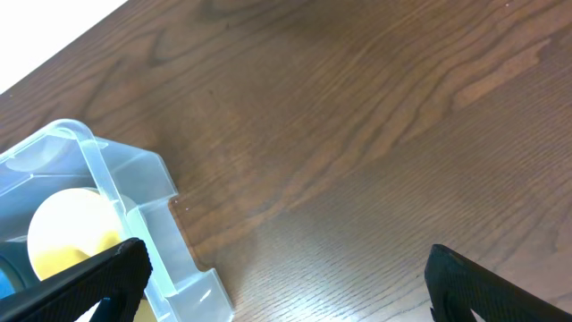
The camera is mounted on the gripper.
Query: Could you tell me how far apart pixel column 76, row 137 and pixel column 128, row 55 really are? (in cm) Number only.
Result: 19.0
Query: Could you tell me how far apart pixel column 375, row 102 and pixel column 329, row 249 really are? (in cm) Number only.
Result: 18.0
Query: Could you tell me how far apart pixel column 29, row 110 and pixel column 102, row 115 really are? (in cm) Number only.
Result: 11.7
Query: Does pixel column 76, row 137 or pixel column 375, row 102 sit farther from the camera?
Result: pixel column 375, row 102
